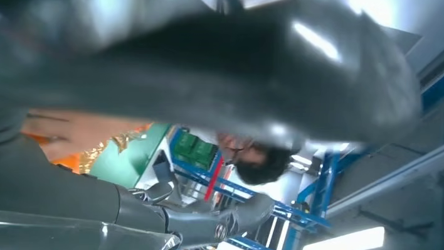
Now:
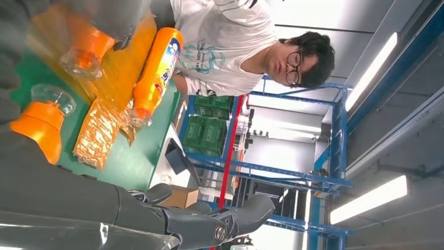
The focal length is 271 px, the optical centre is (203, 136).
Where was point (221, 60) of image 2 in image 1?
hidden
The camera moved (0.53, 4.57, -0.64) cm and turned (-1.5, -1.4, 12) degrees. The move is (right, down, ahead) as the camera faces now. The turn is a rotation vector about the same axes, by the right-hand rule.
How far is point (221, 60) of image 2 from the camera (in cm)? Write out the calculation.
Match in image 1: hidden, so can't triangulate
Depth: about 91.4 cm
